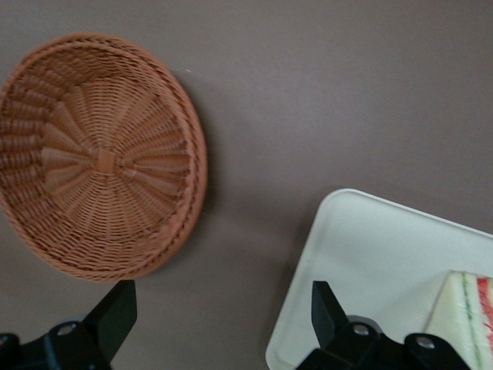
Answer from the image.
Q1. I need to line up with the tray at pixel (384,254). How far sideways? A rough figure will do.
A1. Right 7 inches

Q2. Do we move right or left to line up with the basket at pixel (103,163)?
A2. Left

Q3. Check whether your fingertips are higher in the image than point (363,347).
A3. Yes

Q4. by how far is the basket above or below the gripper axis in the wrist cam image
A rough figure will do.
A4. Up 2 inches

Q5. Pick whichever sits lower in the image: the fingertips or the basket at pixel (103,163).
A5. The fingertips

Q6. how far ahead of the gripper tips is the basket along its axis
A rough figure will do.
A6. 9 inches

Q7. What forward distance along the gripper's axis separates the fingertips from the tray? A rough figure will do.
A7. 7 inches

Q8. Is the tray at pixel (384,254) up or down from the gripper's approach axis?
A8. Down

